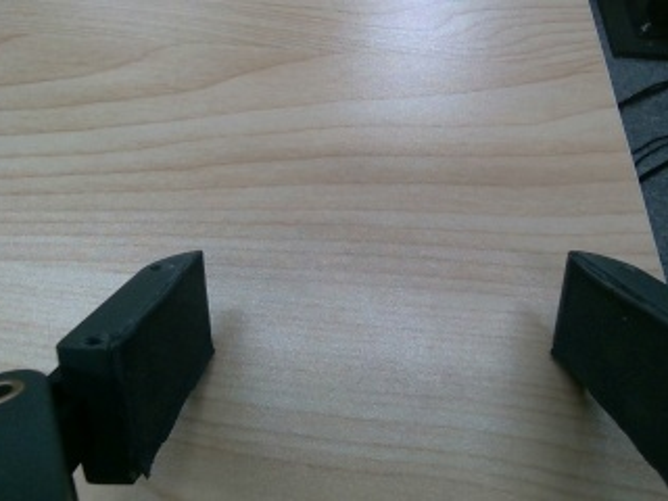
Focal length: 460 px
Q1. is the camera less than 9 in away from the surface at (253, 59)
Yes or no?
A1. Yes.

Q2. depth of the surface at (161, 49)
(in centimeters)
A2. 15.2 cm.

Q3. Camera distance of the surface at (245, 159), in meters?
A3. Roughly 0.129 m.

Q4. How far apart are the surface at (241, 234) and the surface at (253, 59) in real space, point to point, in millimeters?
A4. ~66 mm

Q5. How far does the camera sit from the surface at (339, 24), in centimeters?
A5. 15.6 cm from the camera.

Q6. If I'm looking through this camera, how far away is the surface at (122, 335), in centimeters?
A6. 6.3 cm.

